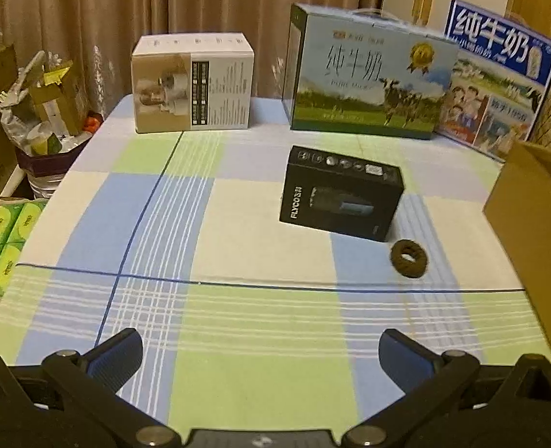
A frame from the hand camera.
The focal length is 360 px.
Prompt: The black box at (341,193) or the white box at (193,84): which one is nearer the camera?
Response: the black box

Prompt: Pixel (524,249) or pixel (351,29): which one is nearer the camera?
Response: pixel (524,249)

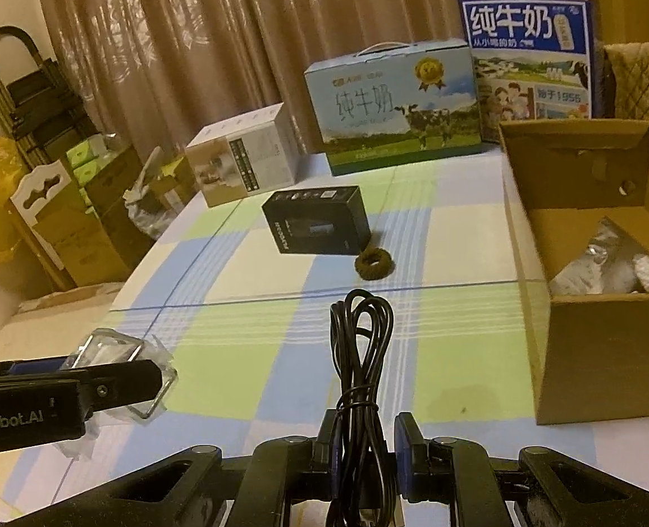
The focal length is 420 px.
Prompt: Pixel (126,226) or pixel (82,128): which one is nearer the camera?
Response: pixel (126,226)

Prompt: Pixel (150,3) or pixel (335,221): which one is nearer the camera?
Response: pixel (335,221)

